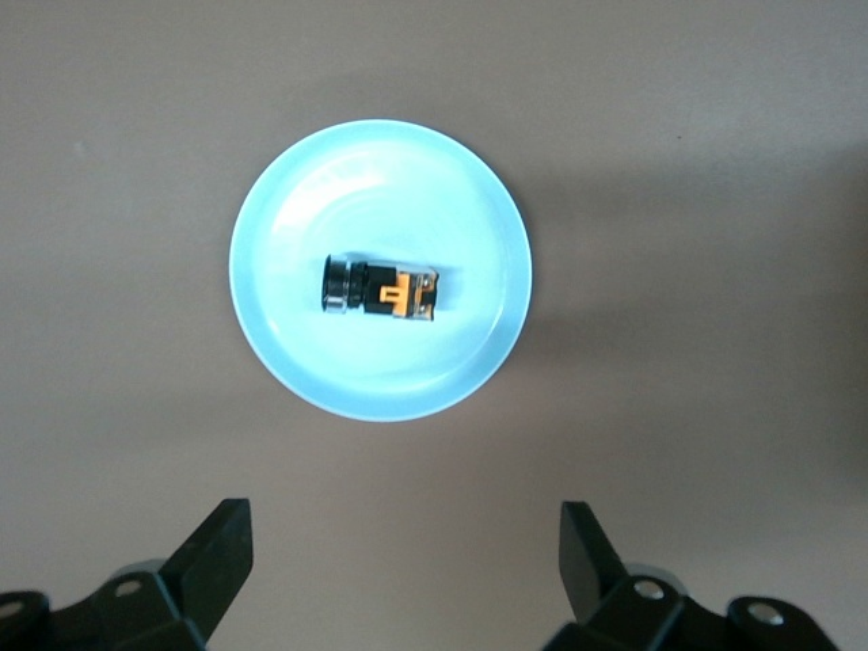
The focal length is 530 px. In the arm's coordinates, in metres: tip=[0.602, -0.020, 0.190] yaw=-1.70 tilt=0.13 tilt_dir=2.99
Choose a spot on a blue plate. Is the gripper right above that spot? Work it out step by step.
Blue plate: pixel (387, 190)
Going straight down, the gripper lands at: (423, 363)
Offset right in the picture ≈ -0.020 m
Offset up in the picture ≈ 0.111 m
Picture right, in the arm's axes = (cos(yaw), sin(yaw)) = (cos(-1.70), sin(-1.70)) = (-0.129, -0.992)
Picture up, in the arm's axes = (-sin(yaw), cos(yaw)) = (0.992, -0.129)
Move = offset right · picture right + offset up · picture up = -0.020 · (-0.129, -0.992) + 0.111 · (0.992, -0.129) = (0.113, 0.006) m
Target = tip + move = (0.602, -0.020) + (0.113, 0.006) = (0.715, -0.014) m
Length of the move = √(0.113² + 0.006²) = 0.113 m
Lined up (within 0.02 m)? 0.113 ≥ 0.02, so no
